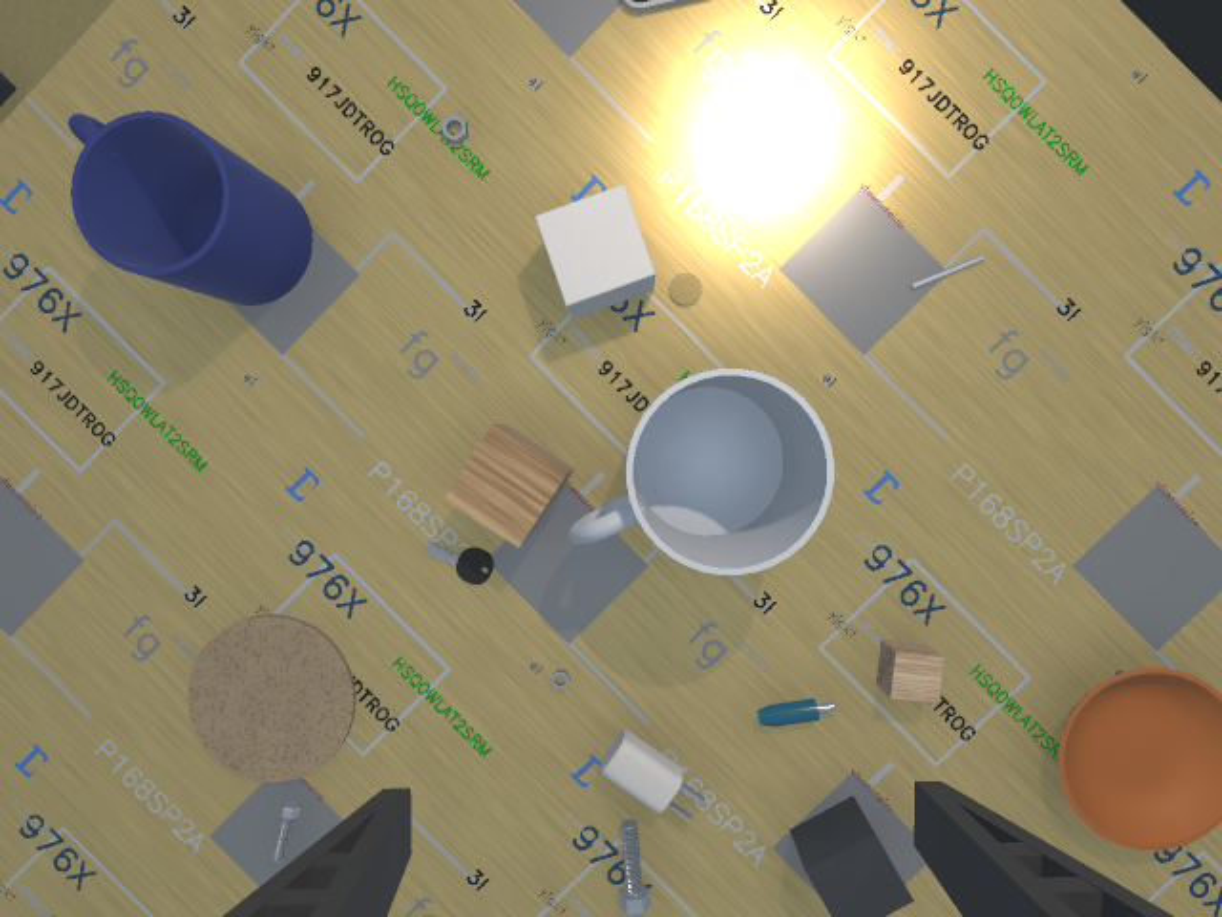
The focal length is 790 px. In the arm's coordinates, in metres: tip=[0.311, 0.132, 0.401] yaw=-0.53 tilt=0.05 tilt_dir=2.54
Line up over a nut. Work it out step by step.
Nut: pixel (556, 682)
Going straight down, the gripper lands at: (645, 528)
Offset right in the picture ≈ -0.051 m
Offset up in the picture ≈ -0.090 m
Picture right, in the arm's axes = (cos(yaw), sin(yaw)) = (cos(-0.53), sin(-0.53)) = (0.863, -0.506)
Picture up, in the arm's axes = (-sin(yaw), cos(yaw)) = (0.506, 0.863)
Move = offset right × picture right + offset up × picture up = -0.051 × (0.863, -0.506) + (-0.090) × (0.506, 0.863) = (-0.090, -0.052) m
Goal = tip + move = (0.311, 0.132) + (-0.090, -0.052) = (0.221, 0.080) m
Distance to move = √((-0.090)² + (-0.052)²) = 0.104 m
Lined up already (within 0.02 m)? 0.104 ≥ 0.02, so no
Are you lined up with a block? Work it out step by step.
Block: pixel (508, 484)
Going straight down, the gripper lands at: (645, 528)
Offset right in the picture ≈ -0.071 m
Offset up in the picture ≈ 0.029 m
Picture right, in the arm's axes = (cos(yaw), sin(yaw)) = (cos(-0.53), sin(-0.53)) = (0.863, -0.506)
Picture up, in the arm's axes = (-sin(yaw), cos(yaw)) = (0.506, 0.863)
Move = offset right × picture right + offset up × picture up = -0.071 × (0.863, -0.506) + 0.029 × (0.506, 0.863) = (-0.047, 0.061) m
Goal = tip + move = (0.311, 0.132) + (-0.047, 0.061) = (0.264, 0.193) m
Distance to move = √((-0.047)² + 0.061²) = 0.077 m
Lined up (within 0.02 m)? 0.077 ≥ 0.02, so no
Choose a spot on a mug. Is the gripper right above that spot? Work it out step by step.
Mug: pixel (722, 474)
Going straight down, the gripper lands at: (645, 528)
Offset right in the picture ≈ 0.045 m
Offset up in the picture ≈ 0.031 m
Picture right, in the arm's axes = (cos(yaw), sin(yaw)) = (cos(-0.53), sin(-0.53)) = (0.863, -0.506)
Picture up, in the arm's axes = (-sin(yaw), cos(yaw)) = (0.506, 0.863)
Move = offset right × picture right + offset up × picture up = 0.045 × (0.863, -0.506) + 0.031 × (0.506, 0.863) = (0.055, 0.004) m
Goal = tip + move = (0.311, 0.132) + (0.055, 0.004) = (0.366, 0.136) m
Distance to move = √(0.055² + 0.004²) = 0.055 m
Lined up (within 0.02 m)? 0.055 ≥ 0.02, so no
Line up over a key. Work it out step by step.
Key: pixel (466, 562)
Going straight down, the gripper lands at: (645, 528)
Offset right in the picture ≈ -0.102 m
Offset up in the picture ≈ -0.019 m
Picture right, in the arm's axes = (cos(yaw), sin(yaw)) = (cos(-0.53), sin(-0.53)) = (0.863, -0.506)
Picture up, in the arm's axes = (-sin(yaw), cos(yaw)) = (0.506, 0.863)
Move = offset right × picture right + offset up × picture up = -0.102 × (0.863, -0.506) + (-0.019) × (0.506, 0.863) = (-0.098, 0.035) m
Goal = tip + move = (0.311, 0.132) + (-0.098, 0.035) = (0.213, 0.167) m
Distance to move = √((-0.098)² + 0.035²) = 0.104 m
Lined up already (within 0.02 m)? 0.104 ≥ 0.02, so no
